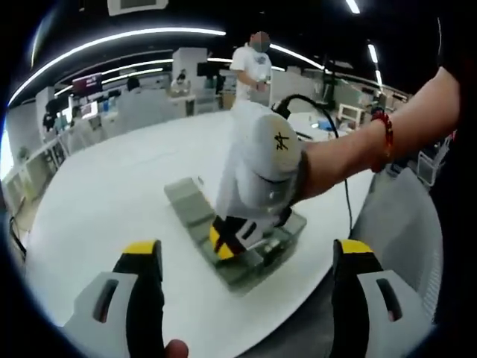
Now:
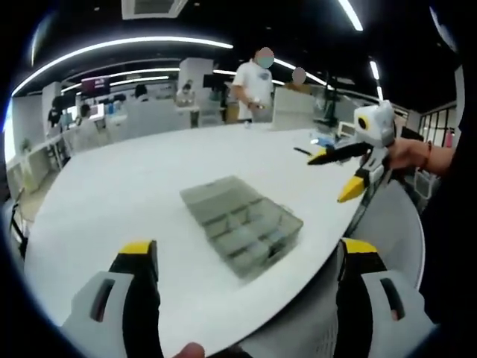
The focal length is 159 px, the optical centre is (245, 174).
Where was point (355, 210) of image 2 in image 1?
[363, 201]
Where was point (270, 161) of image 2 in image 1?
hidden
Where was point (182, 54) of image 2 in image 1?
[175, 44]
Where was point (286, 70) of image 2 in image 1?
[283, 55]
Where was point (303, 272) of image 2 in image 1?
[307, 279]
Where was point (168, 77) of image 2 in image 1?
[161, 69]
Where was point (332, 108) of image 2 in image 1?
[330, 91]
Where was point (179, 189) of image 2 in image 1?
[166, 183]
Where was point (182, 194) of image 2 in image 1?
[167, 189]
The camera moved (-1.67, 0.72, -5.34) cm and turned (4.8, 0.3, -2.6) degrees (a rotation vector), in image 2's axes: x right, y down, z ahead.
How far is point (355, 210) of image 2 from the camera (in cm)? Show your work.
Match in image 1: (363, 201)
Lens distortion: too large to triangulate
Depth by eye: about 39.6 cm
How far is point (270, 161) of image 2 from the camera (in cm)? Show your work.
Match in image 1: hidden, so can't triangulate
Depth by eye: about 67.9 cm
